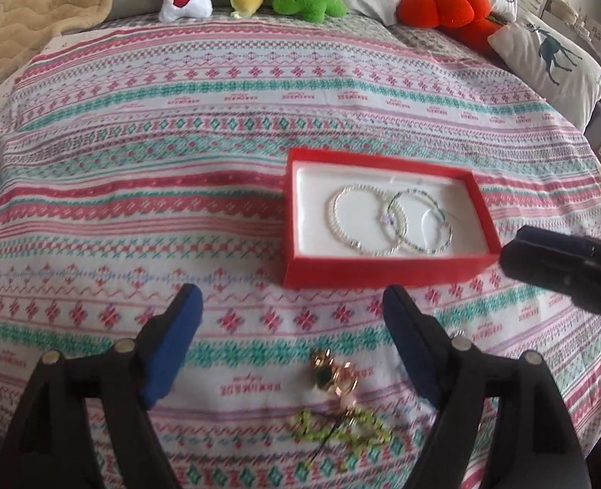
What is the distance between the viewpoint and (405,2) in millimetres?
524

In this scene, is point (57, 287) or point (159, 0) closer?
point (57, 287)

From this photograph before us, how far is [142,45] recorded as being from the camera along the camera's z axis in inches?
11.17

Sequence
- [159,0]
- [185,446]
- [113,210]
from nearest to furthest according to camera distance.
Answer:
1. [185,446]
2. [113,210]
3. [159,0]

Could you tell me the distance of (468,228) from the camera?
0.220 metres

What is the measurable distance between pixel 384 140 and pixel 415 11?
2.028 feet

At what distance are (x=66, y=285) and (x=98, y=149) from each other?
0.497 feet

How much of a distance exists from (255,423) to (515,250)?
0.593 feet

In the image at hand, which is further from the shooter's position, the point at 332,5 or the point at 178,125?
the point at 332,5

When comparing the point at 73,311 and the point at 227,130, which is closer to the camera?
the point at 73,311

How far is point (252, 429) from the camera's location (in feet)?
0.509

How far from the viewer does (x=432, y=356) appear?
0.073 metres

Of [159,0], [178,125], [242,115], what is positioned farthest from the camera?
[159,0]

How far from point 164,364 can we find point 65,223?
7.96 inches

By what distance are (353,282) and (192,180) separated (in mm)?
160

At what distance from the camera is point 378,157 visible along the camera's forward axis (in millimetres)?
216

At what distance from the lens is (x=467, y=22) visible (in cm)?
49.6

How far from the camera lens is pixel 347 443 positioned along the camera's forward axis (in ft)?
0.522

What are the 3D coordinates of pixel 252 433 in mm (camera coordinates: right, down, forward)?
(-29, 126, 153)

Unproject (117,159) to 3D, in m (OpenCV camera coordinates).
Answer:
(-0.182, -0.080, 0.227)

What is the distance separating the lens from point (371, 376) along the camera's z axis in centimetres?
18.8

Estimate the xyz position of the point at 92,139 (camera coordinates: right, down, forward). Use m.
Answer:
(-0.223, -0.107, 0.224)

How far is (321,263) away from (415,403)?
5.29 inches
